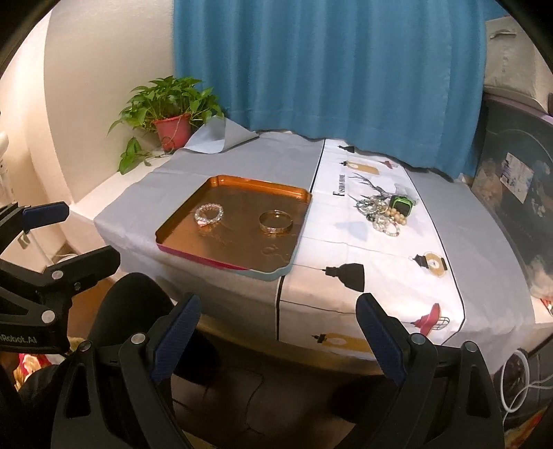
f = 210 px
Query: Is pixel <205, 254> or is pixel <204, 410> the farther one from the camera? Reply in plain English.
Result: Pixel <204, 410> is further.
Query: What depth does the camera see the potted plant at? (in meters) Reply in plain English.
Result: The camera is 0.612 m from the potted plant.
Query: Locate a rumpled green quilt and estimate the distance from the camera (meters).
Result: There isn't a rumpled green quilt in this view.
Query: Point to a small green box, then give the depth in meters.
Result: <401, 204>, 0.416 m
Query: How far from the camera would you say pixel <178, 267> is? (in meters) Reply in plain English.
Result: Maybe 0.336 m.
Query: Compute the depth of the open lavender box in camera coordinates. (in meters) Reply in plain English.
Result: I don't see any open lavender box in this image.
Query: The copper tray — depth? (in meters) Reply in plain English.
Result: Its depth is about 0.475 m.
